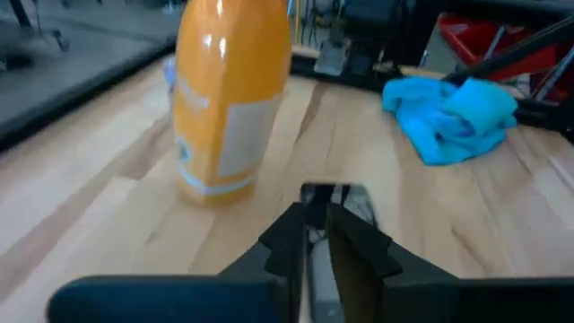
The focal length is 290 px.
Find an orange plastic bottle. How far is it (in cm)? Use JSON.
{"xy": [230, 94], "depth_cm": 20.4}
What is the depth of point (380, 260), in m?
0.064
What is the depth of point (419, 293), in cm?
4.4
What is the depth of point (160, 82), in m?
0.474
